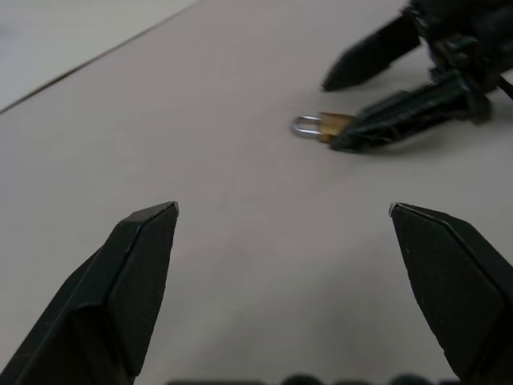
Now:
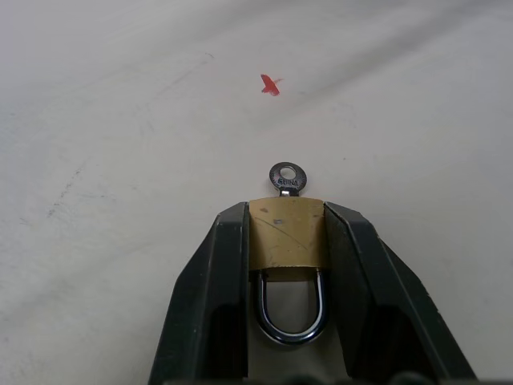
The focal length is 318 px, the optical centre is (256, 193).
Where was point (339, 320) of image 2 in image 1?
on the gripper
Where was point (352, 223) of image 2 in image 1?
on the gripper
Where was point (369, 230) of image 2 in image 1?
on the gripper
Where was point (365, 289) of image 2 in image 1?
on the gripper
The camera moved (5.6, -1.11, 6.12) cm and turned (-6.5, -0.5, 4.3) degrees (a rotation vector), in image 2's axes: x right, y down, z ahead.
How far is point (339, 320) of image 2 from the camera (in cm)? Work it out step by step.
Same point in image 1: it moves with the camera, so can't triangulate
Depth ≈ 7.9 cm
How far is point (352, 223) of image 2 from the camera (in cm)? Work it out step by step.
Same point in image 1: it moves with the camera, so can't triangulate
Depth ≈ 8.1 cm
